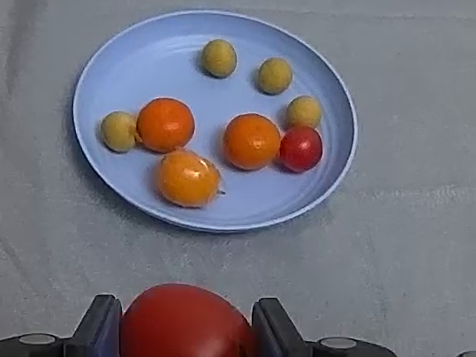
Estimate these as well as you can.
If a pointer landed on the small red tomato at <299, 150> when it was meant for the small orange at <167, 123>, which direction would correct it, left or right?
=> Left
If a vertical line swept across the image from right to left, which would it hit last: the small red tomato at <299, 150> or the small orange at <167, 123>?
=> The small orange
